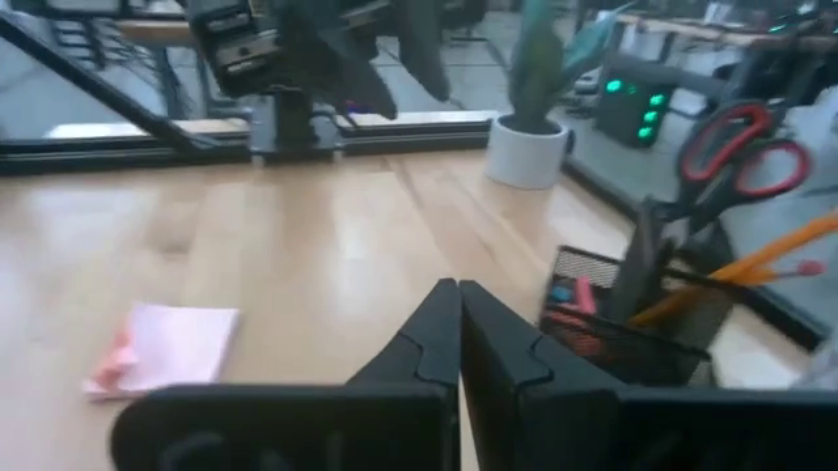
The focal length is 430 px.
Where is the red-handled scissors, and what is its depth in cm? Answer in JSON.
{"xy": [714, 190], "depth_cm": 30.7}
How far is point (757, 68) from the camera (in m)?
2.616
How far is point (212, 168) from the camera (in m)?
0.553
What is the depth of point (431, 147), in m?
0.646
